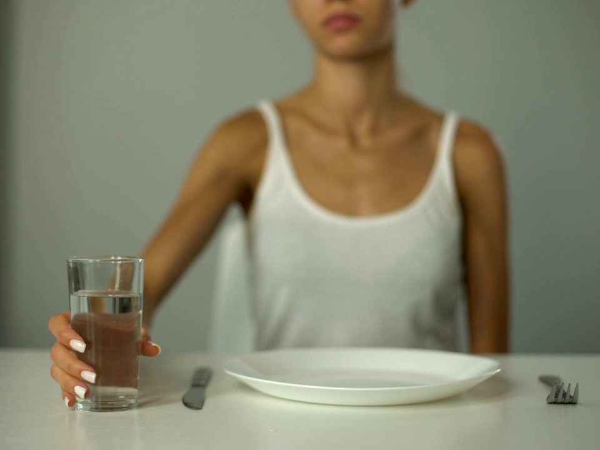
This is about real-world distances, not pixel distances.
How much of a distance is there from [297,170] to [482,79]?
63.7 inches

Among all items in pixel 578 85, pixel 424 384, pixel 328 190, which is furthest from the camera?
pixel 578 85

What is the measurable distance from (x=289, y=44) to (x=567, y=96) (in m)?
1.05

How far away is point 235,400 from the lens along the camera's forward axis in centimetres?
70

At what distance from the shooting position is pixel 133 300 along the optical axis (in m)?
0.68

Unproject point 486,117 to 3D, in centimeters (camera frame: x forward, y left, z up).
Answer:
(299, -69, 40)

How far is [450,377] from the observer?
791 millimetres

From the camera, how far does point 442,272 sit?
151cm

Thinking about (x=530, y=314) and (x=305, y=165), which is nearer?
(x=305, y=165)

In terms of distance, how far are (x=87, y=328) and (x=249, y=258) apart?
0.92 meters

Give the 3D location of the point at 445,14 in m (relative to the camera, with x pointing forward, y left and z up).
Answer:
(3.00, -0.54, 0.78)

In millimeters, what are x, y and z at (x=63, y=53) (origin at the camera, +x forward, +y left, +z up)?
(3184, 933, 677)

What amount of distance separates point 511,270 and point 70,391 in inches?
98.2

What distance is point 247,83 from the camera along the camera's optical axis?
309cm

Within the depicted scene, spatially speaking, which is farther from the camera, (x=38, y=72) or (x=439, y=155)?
(x=38, y=72)

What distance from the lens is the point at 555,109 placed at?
2992 millimetres

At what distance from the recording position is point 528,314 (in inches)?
118

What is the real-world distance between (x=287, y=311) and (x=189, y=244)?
226mm

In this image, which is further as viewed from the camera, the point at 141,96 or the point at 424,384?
the point at 141,96

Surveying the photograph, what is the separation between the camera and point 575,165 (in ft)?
9.83

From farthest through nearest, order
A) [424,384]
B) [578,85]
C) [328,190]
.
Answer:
1. [578,85]
2. [328,190]
3. [424,384]

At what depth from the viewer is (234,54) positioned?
3086 mm

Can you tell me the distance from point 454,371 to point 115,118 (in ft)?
8.43
